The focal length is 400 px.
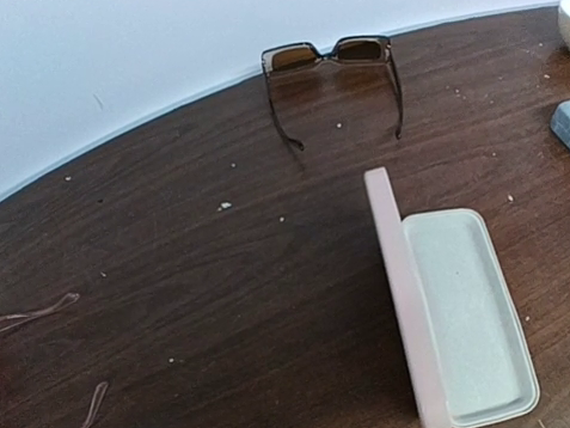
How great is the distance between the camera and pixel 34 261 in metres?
0.362

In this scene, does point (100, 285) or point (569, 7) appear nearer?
point (100, 285)

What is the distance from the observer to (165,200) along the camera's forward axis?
1.228 feet

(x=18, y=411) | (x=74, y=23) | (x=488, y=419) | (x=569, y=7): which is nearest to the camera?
(x=488, y=419)

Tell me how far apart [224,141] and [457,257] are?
253 millimetres

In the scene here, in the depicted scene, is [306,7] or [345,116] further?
[306,7]

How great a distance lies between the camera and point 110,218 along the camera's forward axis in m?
0.375

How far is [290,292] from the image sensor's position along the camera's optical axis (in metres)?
0.296

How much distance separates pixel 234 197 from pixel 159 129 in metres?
0.153

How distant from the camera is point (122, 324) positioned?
0.303 metres

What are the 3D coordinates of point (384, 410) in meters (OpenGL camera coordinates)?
(0.063, -0.127, -0.233)

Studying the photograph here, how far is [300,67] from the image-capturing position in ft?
1.468

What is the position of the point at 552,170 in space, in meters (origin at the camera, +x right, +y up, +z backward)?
(0.253, 0.047, -0.323)

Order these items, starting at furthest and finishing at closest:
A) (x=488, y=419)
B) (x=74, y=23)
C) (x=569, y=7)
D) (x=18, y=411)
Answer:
(x=569, y=7)
(x=74, y=23)
(x=18, y=411)
(x=488, y=419)

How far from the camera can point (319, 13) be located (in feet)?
1.523

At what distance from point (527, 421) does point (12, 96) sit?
579 millimetres

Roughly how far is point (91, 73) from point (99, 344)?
0.301 m

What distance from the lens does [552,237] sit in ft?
0.928

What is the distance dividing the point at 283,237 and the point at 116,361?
169mm

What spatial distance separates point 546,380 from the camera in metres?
0.219

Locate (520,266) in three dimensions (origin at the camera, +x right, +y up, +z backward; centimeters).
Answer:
(18.3, -3.8, -27.4)

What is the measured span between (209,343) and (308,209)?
0.447ft

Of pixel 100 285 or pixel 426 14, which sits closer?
pixel 100 285
